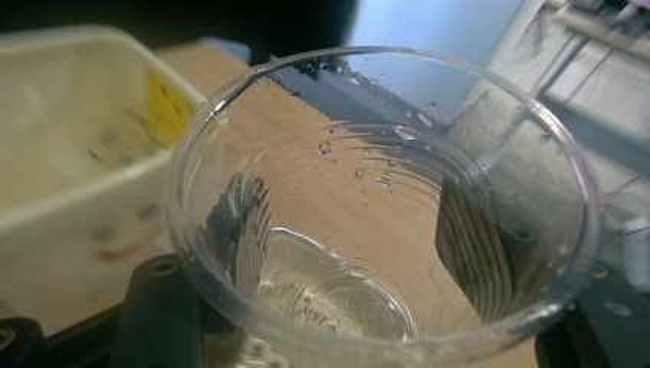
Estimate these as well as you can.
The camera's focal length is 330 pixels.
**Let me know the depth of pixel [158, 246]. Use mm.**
I'd say 241 mm.

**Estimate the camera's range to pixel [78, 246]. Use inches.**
That's 7.5 in.

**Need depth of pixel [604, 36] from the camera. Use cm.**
Approximately 129.0 cm.

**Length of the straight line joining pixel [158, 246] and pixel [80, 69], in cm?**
It's about 16.4 cm.

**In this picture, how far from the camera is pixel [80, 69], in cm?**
Estimated at 27.3 cm.

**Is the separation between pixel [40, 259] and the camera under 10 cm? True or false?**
False

